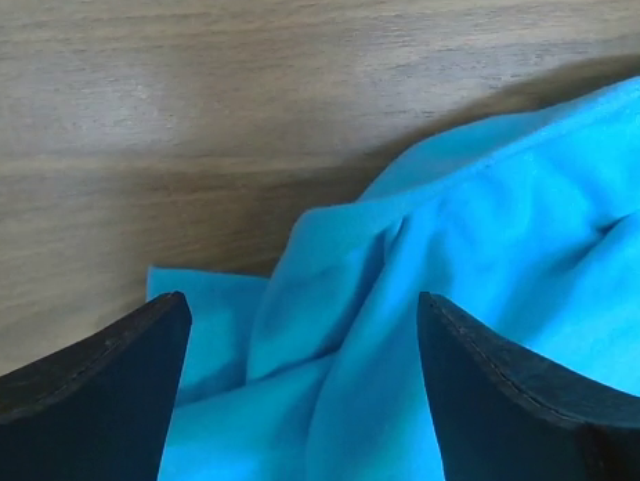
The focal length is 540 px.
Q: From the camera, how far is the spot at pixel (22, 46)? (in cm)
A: 15.0 centimeters
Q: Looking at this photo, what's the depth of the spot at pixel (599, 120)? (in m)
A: 0.170 meters
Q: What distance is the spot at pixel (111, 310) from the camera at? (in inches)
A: 6.9 inches
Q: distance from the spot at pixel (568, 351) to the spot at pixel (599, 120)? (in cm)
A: 7.5 centimeters
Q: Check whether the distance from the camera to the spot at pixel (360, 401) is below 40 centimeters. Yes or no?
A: yes
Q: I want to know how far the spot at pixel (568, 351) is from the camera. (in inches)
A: 6.9 inches
